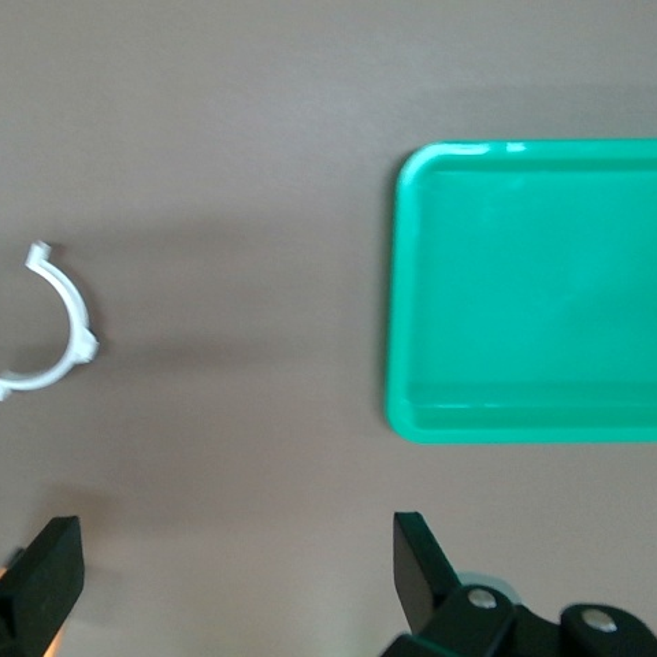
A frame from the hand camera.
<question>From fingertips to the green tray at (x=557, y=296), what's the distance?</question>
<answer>about 41.5 cm</answer>
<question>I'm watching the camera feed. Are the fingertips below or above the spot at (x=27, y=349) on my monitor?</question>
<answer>below</answer>
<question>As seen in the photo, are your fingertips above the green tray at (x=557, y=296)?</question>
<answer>no</answer>
